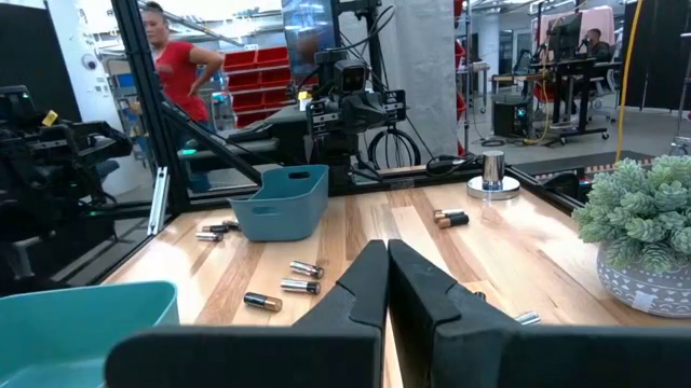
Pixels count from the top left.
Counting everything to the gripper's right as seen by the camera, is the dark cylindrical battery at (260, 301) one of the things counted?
No
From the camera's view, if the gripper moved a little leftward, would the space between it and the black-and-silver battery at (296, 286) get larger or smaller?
Smaller
